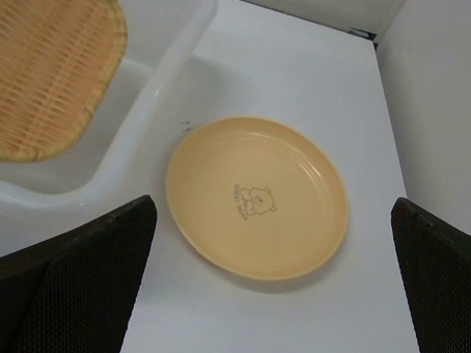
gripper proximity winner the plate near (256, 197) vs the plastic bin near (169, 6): the plate
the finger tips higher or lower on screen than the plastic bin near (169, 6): lower
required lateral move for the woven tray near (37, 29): left
